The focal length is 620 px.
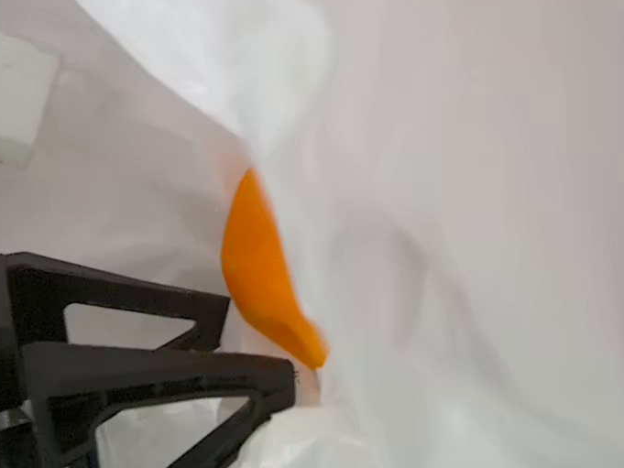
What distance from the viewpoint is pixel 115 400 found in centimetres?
15.7

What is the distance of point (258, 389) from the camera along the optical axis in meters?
0.18

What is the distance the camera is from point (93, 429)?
0.16m

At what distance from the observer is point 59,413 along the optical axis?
151 millimetres

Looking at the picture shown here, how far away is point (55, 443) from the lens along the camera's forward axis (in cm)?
14.7
